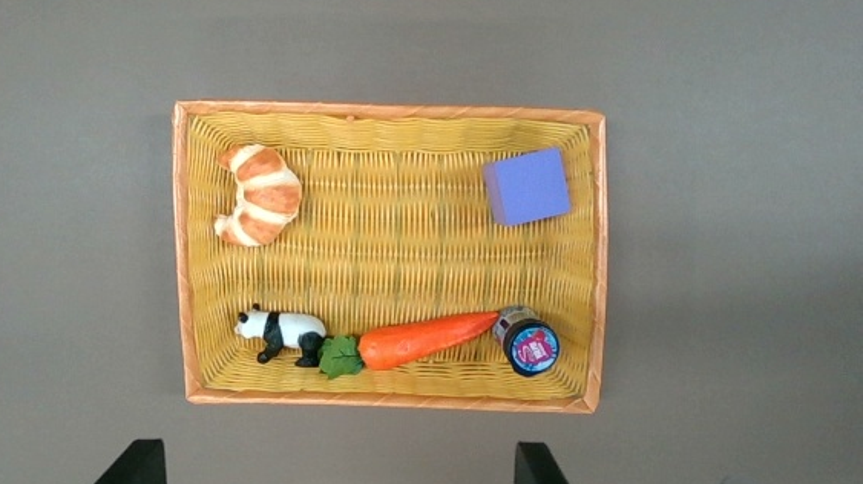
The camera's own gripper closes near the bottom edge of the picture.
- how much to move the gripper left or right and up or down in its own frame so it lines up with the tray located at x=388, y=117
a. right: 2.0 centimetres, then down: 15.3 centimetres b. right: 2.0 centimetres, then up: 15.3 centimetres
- b
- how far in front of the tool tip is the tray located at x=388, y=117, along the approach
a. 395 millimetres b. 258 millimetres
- a
